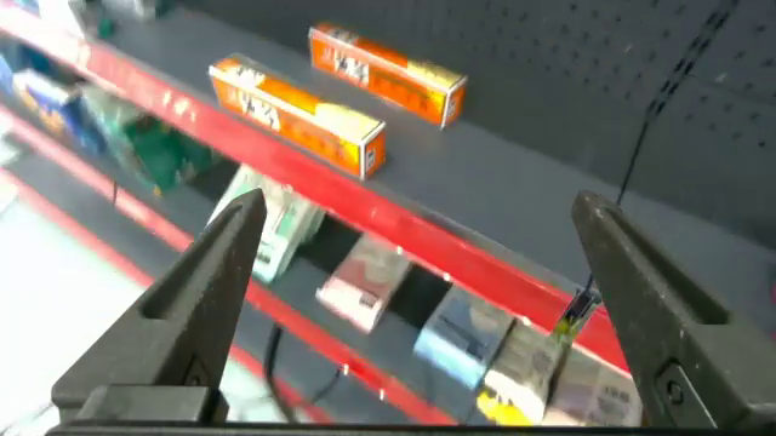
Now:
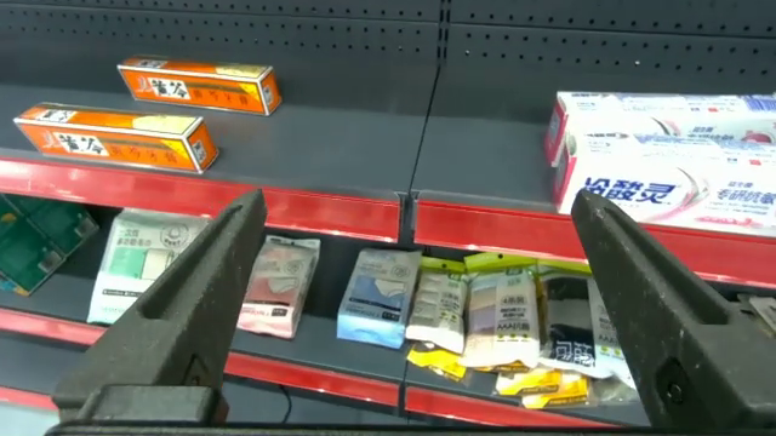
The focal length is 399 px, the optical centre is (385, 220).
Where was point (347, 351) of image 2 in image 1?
[418, 367]
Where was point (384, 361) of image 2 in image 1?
[454, 395]
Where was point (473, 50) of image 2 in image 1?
[701, 117]
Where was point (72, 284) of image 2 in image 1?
[195, 198]
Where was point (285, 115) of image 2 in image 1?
[460, 134]
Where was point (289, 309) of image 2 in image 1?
[377, 302]
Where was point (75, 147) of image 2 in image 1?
[252, 109]
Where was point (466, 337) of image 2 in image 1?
[547, 408]
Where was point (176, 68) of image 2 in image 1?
[367, 48]
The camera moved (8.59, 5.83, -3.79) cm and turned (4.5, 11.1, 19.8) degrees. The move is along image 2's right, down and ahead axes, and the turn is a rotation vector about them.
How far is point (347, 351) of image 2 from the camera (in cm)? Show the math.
In image 1: (418, 367)
Lens distortion: small
With the camera's turn undone = (418, 367) rotated by (-4.5, -11.1, -19.8) degrees = (396, 394)
Parallax in x = 396 - 347 = 49 px
Pixels from centre = 396 - 385 = 11 px
Depth = (focal length * move right - pixels from centre * move ahead) / parallax = (399 * 8.59 - 11 * (-3.79)) / 49 = (3427.41 - (-41.69)) / 49 = 3469.1 / 49 = 70.8 cm
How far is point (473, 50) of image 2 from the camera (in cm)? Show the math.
In image 1: (701, 117)
Lens distortion: small
With the camera's turn undone = (701, 117) rotated by (-4.5, -11.1, -19.8) degrees = (547, 84)
Parallax in x = 547 - 473 = 74 px
Pixels from centre = 547 - 385 = 162 px
Depth = (focal length * move right - pixels from centre * move ahead) / parallax = (399 * 8.59 - 162 * (-3.79)) / 74 = (3427.41 - (-613.98)) / 74 = 4041.39 / 74 = 54.6 cm
